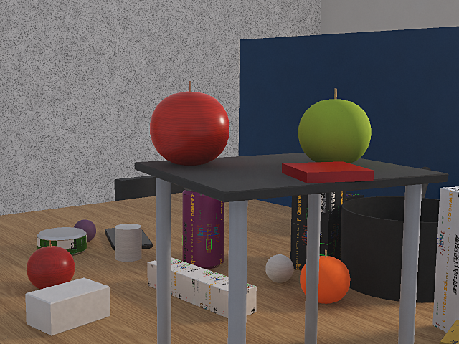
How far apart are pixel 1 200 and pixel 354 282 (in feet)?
11.40

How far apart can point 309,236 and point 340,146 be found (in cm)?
17.0

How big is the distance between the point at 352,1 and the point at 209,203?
3.99m

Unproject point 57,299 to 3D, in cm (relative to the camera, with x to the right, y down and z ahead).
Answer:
(-20.7, 15.4, 78.8)

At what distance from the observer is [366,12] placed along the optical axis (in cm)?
459.1

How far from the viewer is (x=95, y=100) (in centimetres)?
426.0

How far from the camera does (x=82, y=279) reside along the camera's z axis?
86.7 centimetres

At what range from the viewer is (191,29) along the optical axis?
14.855ft

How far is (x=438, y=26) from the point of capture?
4030 mm

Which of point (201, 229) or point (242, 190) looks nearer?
point (242, 190)

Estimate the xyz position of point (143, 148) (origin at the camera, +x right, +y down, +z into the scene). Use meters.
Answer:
(-0.588, -0.159, 4.464)

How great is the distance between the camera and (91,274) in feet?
3.37

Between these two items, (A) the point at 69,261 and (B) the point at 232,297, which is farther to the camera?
(A) the point at 69,261

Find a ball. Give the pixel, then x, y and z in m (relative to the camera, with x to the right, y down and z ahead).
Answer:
[279, 268], at (0.074, 0.143, 0.974)

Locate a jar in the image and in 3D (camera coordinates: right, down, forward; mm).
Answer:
(202,230), at (-43, 93, 1047)

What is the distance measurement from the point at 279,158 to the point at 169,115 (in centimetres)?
14.8

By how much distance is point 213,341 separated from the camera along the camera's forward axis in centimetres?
77.3

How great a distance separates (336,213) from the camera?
104.9 cm

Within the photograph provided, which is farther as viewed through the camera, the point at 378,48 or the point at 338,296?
the point at 378,48
